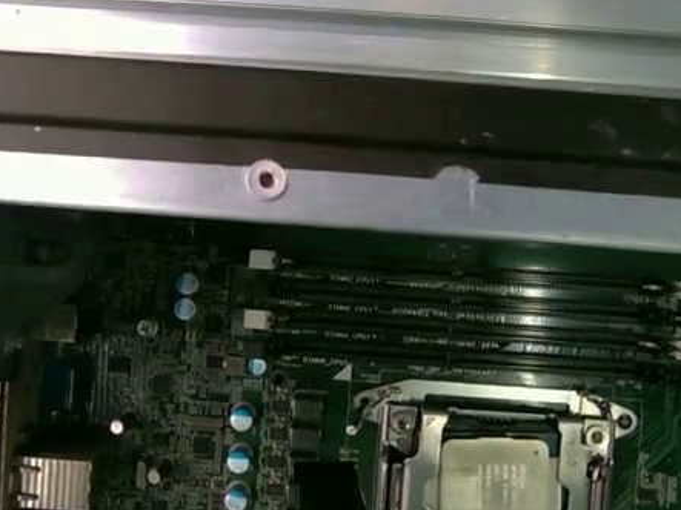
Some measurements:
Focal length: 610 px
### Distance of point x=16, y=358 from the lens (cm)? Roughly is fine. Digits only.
18

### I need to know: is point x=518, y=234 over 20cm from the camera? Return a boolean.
False

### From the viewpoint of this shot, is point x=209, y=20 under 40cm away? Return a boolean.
True

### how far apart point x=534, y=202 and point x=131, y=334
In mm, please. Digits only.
177

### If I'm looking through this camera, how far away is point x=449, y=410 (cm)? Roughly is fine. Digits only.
22

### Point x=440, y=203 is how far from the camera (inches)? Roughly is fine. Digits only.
3

